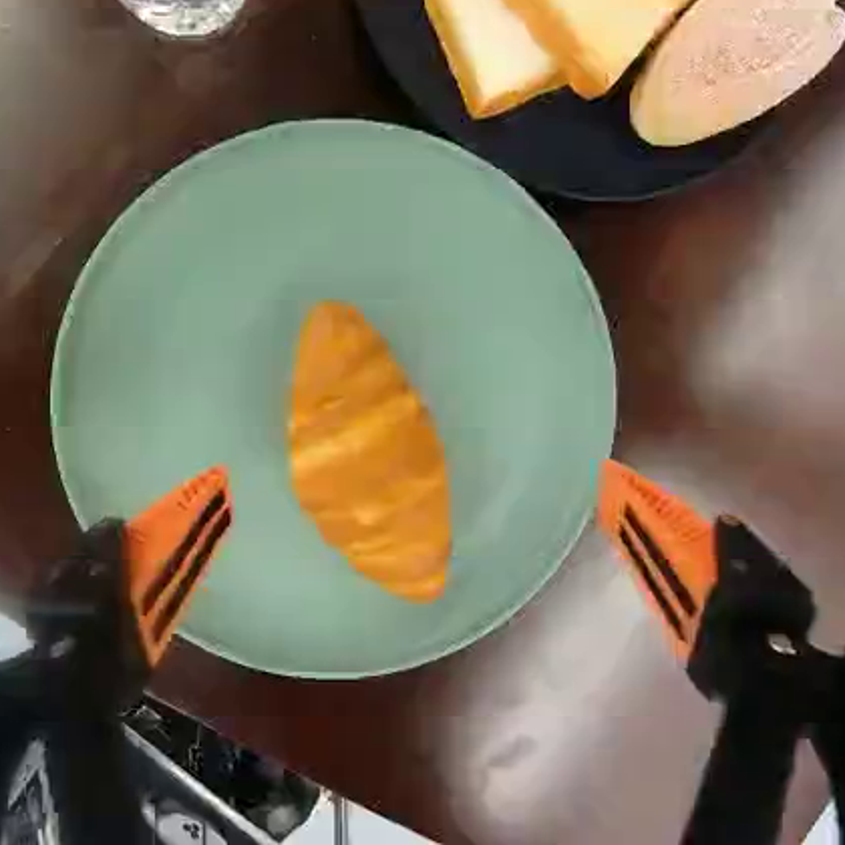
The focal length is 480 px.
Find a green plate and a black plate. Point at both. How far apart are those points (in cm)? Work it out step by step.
Green plate: at (371, 216), depth ≈ 22.5 cm
Black plate: at (568, 145), depth ≈ 24.7 cm
Gap across the image ≈ 10.9 cm
Depth gap = 24.7 − 22.5 = 2.2 cm
Straight-line distance = √(gap across the image² + depth gap²) = √(10.9² + 2.2²) = 11.1 cm
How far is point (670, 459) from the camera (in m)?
0.269
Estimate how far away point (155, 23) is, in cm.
21.0
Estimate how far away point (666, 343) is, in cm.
26.6
